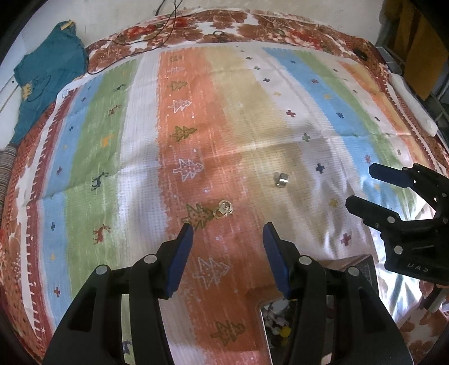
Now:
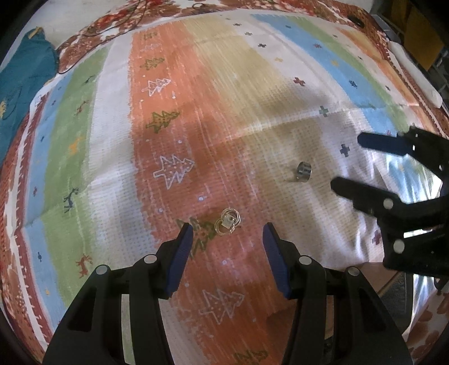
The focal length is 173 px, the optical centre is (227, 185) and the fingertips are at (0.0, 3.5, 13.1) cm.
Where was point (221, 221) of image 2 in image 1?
[218, 208]
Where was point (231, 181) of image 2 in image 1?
[229, 181]
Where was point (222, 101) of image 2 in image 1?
[229, 124]
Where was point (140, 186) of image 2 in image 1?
[161, 177]
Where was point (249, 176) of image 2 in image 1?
[242, 180]
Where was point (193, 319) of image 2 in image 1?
[187, 282]
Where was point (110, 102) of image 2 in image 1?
[141, 111]
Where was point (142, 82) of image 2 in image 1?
[168, 100]
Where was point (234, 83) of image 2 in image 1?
[239, 111]
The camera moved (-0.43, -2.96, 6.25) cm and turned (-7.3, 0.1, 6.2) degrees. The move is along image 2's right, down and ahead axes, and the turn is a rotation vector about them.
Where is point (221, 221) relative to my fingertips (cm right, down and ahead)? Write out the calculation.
Same point in image 1: (218, 208)
Lens distortion: small
With the camera's turn undone = (218, 208) rotated by (7.3, -0.1, -6.2) degrees = (219, 187)
Parallax in y = 187 - 221 = -34 px
Pixels from centre = 187 - 185 = 2 px
Depth = (focal length * move down - pixels from centre * move ahead) / parallax = (173 * (-2.96) - 2 * 6.25) / (-34) = (-512.08 - 12.5) / (-34) = -524.58 / (-34) = 15.4 cm
Right of the camera = (x - centre x) * depth / focal length = (221 - 227) * 15.4 / 173 = -0.5 cm
Down from the camera = (y - centre y) * depth / focal length = (221 - 185) * 15.4 / 173 = 3.2 cm
From the fingertips = (right, down, depth) - fingertips = (-0.5, 3.2, 15.4) - (0.0, 3.5, 13.1) = (-0.5, -0.3, 2.3) cm
Is that point where the fingertips would close? no
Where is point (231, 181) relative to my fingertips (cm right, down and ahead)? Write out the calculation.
Same point in image 1: (229, 181)
Lens distortion: small
With the camera's turn undone = (229, 181) rotated by (7.3, -0.1, -6.2) degrees = (227, 159)
Parallax in y = 159 - 181 = -22 px
Pixels from centre = 159 - 185 = -26 px
Depth = (focal length * move down - pixels from centre * move ahead) / parallax = (173 * (-2.96) - (-26) * 6.25) / (-22) = (-512.08 - (-162.5)) / (-22) = -349.58 / (-22) = 15.9 cm
Right of the camera = (x - centre x) * depth / focal length = (231 - 227) * 15.9 / 173 = 0.4 cm
Down from the camera = (y - centre y) * depth / focal length = (181 - 185) * 15.9 / 173 = -0.4 cm
From the fingertips = (right, down, depth) - fingertips = (0.4, -0.4, 15.9) - (0.0, 3.5, 13.1) = (0.4, -3.9, 2.8) cm
Is that point where the fingertips would close? no
